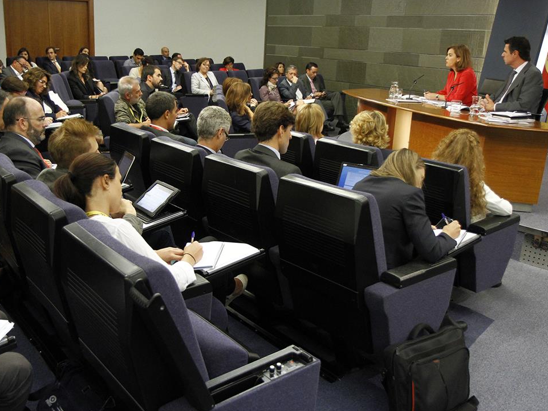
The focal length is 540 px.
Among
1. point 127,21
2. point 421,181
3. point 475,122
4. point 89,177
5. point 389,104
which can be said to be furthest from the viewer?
point 127,21

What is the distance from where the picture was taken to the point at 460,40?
8.35 metres

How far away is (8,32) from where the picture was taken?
414 inches

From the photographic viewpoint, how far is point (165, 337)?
1.34 m

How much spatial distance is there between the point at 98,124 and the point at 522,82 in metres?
4.45

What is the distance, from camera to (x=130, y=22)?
463 inches

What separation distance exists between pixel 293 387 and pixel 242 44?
12079 millimetres

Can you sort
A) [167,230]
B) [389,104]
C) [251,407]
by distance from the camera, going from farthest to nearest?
[389,104] → [167,230] → [251,407]

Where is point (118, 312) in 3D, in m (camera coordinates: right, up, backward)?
(-0.41, -0.28, -1.41)

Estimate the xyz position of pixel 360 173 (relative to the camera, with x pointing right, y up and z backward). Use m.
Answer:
(0.49, 0.18, -3.04)

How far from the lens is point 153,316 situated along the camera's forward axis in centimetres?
128

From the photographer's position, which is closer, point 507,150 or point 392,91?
point 507,150

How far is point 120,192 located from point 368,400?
1.39 metres

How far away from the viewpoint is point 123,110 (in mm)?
5037

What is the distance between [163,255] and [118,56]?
1047 centimetres

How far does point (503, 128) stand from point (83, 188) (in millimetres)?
4061

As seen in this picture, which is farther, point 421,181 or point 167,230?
point 167,230

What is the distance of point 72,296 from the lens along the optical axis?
5.66 ft

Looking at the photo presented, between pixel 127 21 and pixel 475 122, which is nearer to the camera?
pixel 475 122

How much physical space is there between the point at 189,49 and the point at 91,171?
11180mm

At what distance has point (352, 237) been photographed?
6.98 feet

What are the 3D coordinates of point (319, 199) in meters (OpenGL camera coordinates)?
(0.18, 0.02, -2.20)

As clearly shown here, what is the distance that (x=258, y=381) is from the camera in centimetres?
164
